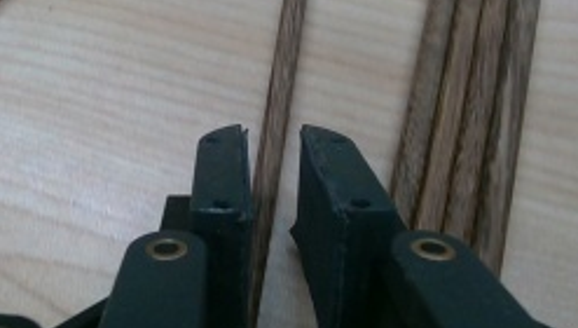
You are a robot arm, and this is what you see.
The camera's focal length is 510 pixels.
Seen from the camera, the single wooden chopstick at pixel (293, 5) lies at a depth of 14.5 centimeters.
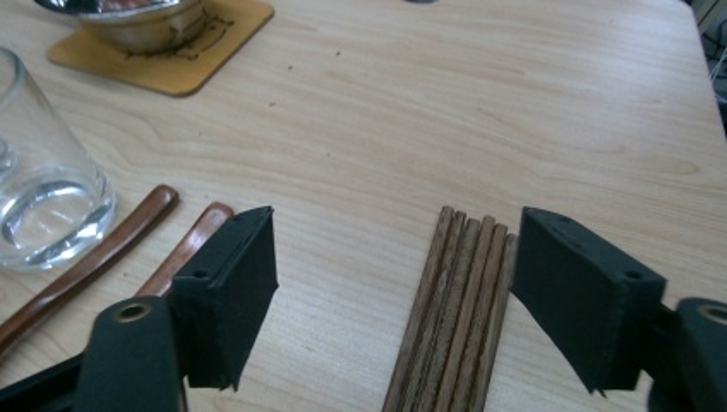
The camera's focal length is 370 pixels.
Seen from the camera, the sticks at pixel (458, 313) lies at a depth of 17.4 centimeters.
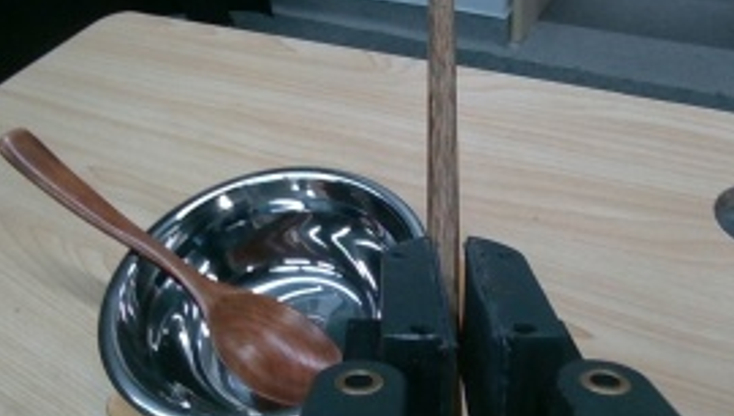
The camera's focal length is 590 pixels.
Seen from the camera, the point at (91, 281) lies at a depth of 32.3 centimeters.
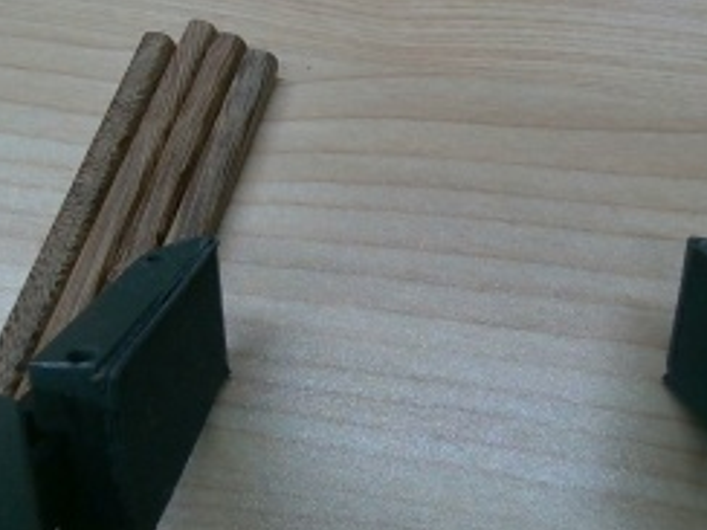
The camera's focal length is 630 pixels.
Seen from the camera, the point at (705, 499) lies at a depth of 9.2 centimeters.
